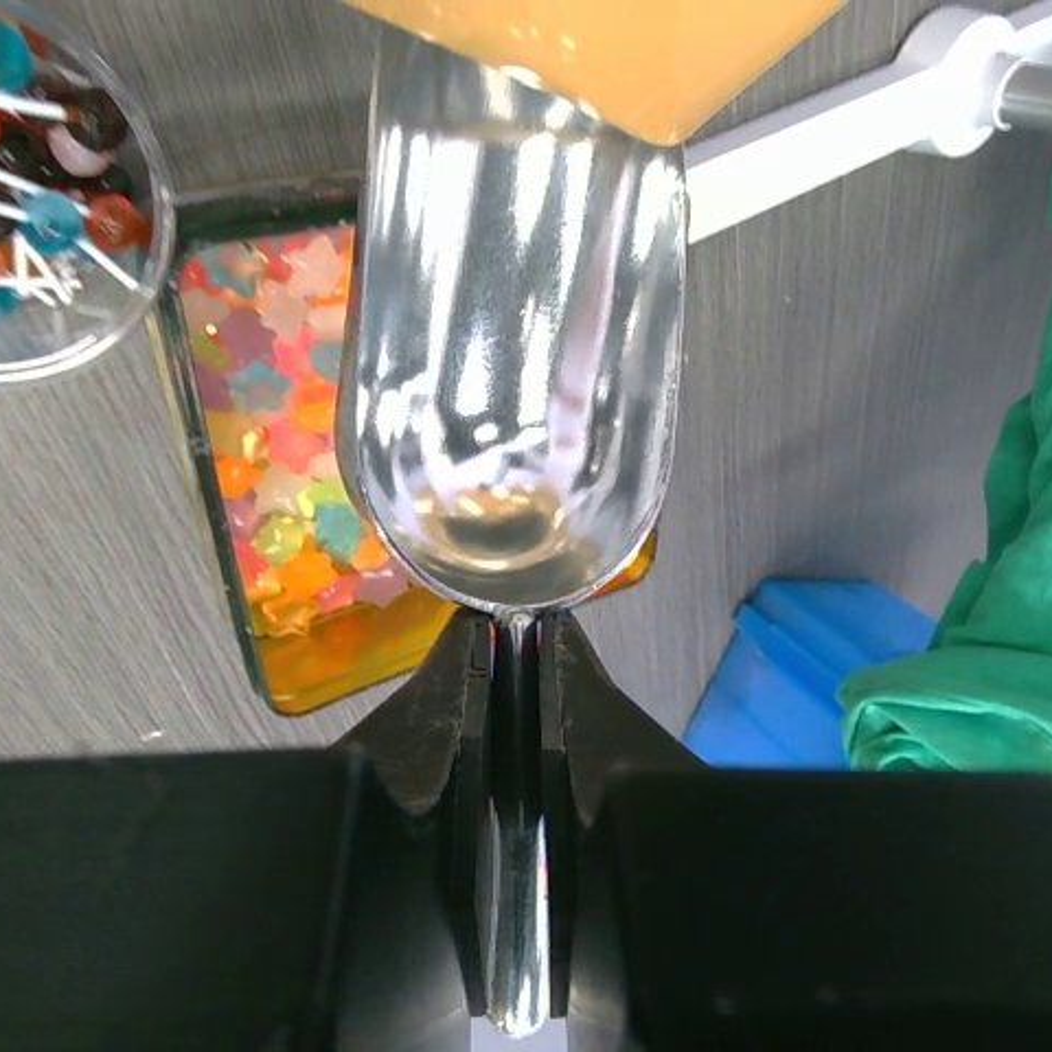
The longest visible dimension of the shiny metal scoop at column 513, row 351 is 75mm.
